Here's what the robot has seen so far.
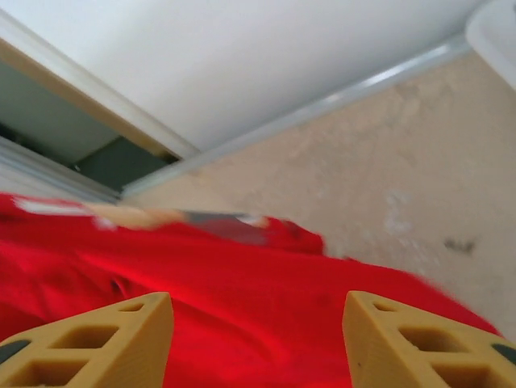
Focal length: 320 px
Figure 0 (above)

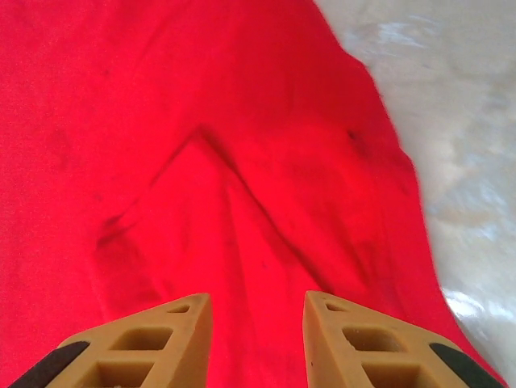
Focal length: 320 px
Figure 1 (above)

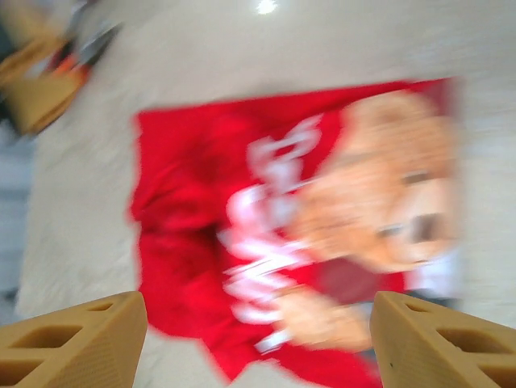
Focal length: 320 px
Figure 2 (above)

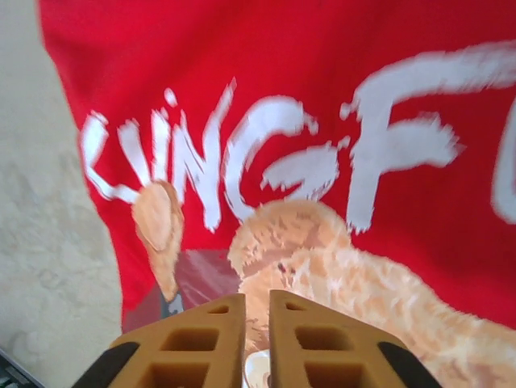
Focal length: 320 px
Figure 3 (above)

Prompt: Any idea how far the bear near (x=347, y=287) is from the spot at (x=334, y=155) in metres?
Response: 0.054 m

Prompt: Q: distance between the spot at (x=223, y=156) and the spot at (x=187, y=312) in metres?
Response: 0.073 m

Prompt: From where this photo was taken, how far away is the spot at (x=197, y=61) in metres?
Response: 0.134 m

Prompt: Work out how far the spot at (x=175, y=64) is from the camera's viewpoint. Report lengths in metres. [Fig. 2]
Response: 0.349 m

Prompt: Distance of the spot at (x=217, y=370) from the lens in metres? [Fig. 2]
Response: 0.316 m

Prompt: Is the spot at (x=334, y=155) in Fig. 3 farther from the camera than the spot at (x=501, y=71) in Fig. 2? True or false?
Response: False

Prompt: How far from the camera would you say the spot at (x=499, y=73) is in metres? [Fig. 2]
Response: 0.212 m

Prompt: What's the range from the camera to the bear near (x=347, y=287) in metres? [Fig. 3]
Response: 0.129 m

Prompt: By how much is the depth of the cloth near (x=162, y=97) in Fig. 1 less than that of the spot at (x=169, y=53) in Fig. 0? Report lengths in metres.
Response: 0.420 m

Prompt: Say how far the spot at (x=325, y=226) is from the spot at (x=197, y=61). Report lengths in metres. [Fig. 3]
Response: 0.087 m

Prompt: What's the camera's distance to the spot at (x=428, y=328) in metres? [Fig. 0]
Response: 0.071 m

